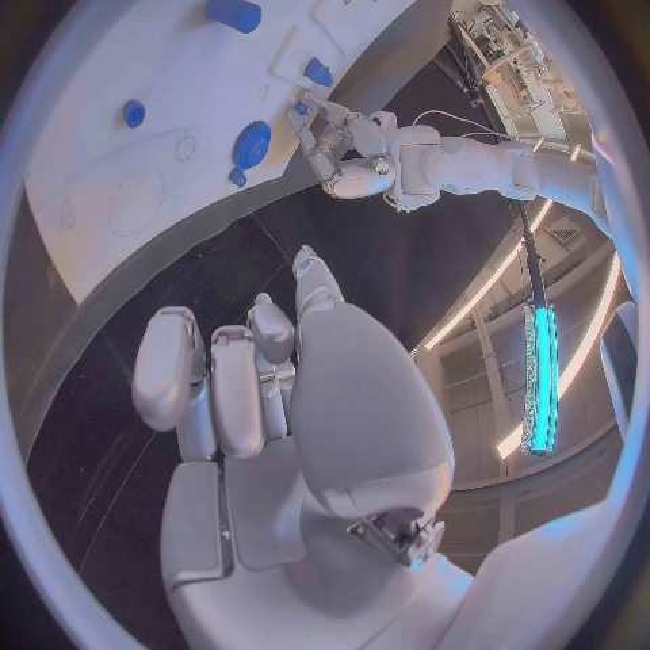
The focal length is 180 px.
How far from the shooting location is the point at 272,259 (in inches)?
33.93

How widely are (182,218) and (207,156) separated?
0.257ft

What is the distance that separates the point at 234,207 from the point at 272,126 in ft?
0.47

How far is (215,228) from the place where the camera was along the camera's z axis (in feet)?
0.95

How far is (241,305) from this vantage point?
0.75 m

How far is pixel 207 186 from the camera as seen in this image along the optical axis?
0.19 metres

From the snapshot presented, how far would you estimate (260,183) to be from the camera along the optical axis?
0.31 metres

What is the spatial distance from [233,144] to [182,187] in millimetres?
77

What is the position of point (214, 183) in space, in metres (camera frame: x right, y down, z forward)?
(-0.143, -0.156, 0.200)

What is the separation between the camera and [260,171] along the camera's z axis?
27.7 cm

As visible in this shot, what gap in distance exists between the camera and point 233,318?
2.383 feet

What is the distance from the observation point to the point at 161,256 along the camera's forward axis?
20.0 centimetres

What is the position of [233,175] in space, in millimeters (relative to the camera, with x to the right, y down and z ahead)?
(-120, -169, 211)

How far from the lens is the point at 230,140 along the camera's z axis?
0.536ft

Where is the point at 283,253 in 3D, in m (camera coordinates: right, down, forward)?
(-0.178, -0.290, 0.899)

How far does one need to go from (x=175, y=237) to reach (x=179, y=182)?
0.270 feet
